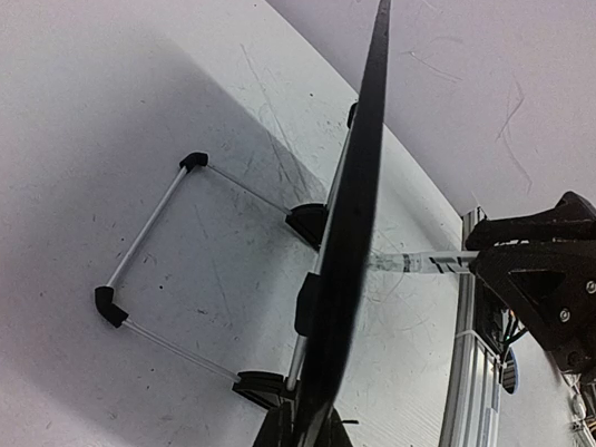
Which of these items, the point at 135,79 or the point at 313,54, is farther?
the point at 313,54

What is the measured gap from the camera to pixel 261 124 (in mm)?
384

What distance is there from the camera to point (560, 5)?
0.413 m

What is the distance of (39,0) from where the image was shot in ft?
0.846

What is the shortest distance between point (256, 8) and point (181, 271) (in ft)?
1.515

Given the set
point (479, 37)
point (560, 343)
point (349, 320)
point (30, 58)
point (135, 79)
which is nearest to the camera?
point (349, 320)

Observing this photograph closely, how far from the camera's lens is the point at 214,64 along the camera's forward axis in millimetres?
382

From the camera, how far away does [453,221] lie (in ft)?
2.033

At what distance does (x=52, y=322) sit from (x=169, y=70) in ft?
0.836

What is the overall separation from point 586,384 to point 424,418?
0.213m

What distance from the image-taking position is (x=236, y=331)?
9.94 inches

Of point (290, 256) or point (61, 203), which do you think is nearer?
point (61, 203)

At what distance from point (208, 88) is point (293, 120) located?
112 mm

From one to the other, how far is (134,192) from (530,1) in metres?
0.592

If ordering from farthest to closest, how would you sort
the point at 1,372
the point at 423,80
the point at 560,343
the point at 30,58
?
the point at 423,80, the point at 30,58, the point at 560,343, the point at 1,372

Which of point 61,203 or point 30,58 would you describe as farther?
point 30,58

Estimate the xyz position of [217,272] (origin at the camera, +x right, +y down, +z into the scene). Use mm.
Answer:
(-57, 35, 266)

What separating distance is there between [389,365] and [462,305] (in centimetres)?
21.0

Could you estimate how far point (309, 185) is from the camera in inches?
15.27

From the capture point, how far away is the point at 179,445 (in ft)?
0.615

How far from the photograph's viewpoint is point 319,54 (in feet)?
1.911

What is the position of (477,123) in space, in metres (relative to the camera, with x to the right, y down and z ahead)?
(0.300, -0.169, 0.574)

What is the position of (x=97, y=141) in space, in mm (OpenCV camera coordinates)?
(-146, -60, 246)
